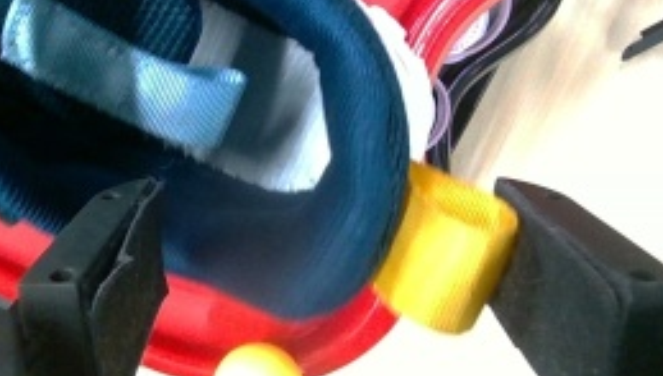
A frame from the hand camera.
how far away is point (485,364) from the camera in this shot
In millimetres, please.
510 mm
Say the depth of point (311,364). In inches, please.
7.7 in
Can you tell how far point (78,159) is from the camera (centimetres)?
13.8 cm
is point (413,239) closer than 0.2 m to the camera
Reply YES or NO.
YES
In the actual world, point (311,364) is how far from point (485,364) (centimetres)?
35.8 cm
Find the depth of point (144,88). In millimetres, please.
134 mm
